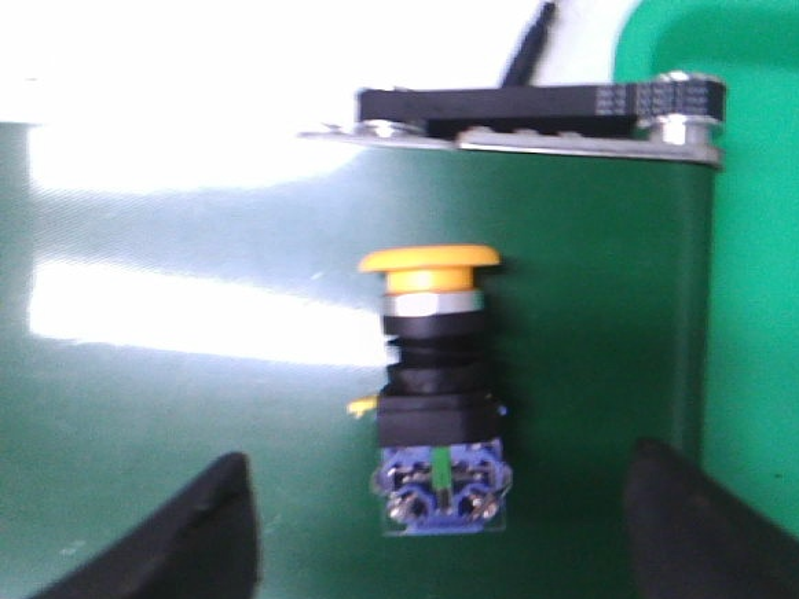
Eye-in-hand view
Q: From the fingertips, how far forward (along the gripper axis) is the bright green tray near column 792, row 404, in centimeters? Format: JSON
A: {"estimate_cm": 14.0}
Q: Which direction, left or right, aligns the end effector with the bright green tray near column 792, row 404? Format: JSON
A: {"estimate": "right"}
